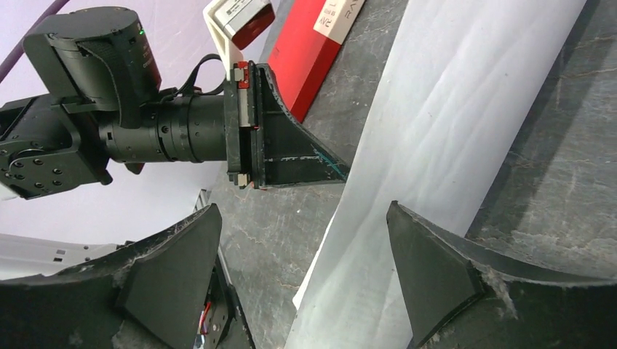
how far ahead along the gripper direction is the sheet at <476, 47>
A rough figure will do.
0.05 m

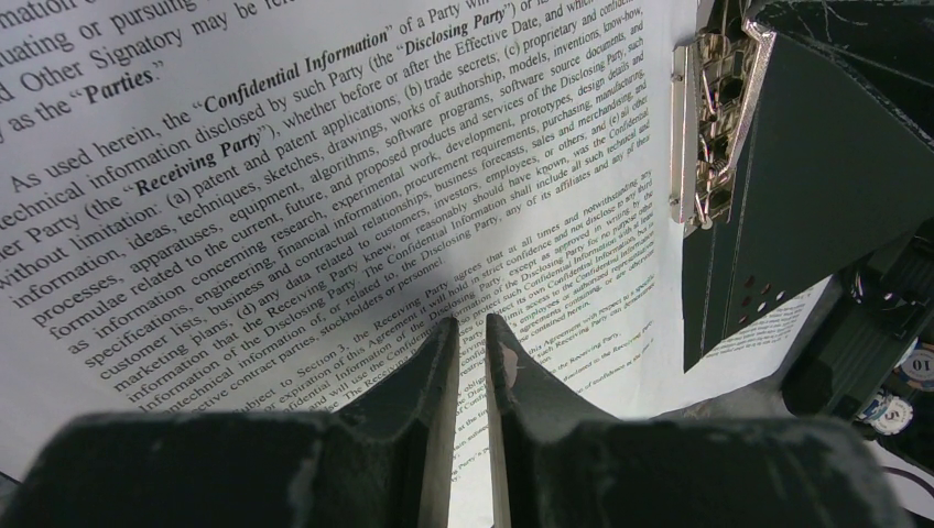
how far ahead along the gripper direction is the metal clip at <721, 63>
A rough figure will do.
0.07 m

